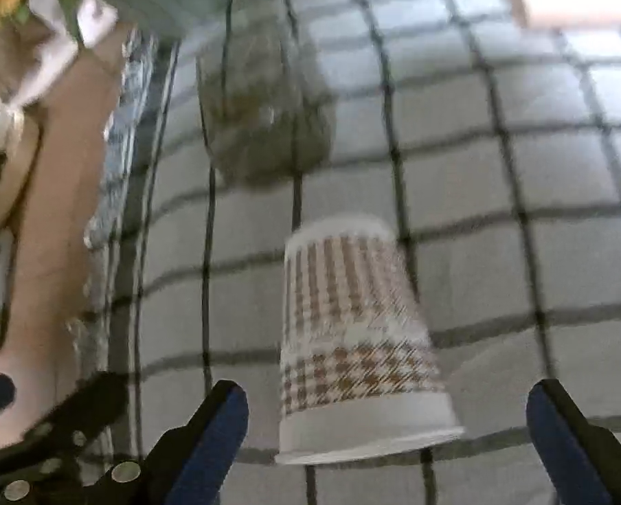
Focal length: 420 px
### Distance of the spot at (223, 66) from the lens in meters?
about 0.232m

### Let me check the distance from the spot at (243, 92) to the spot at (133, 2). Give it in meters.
about 0.205m

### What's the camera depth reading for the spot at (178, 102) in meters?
about 0.324m

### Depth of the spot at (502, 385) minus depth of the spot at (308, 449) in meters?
about 0.039m

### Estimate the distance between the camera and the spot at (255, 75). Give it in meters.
about 0.218m

